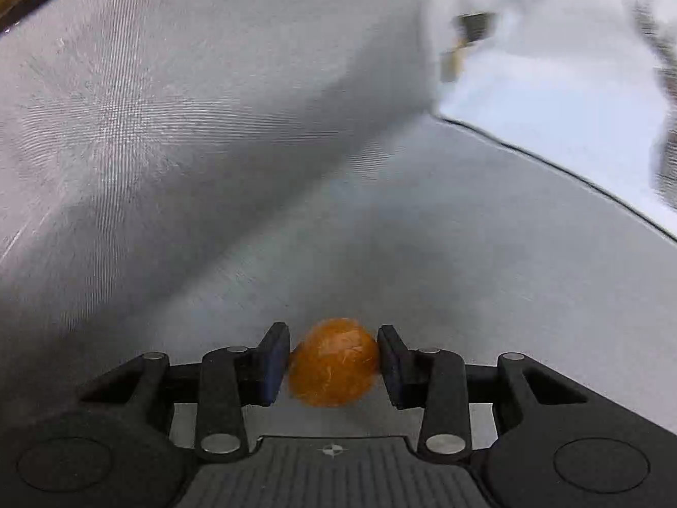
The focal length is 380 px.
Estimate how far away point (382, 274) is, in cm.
20.7
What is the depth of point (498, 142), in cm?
24.0
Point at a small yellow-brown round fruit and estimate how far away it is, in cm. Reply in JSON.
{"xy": [333, 367], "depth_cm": 12.5}
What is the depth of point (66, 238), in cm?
11.8
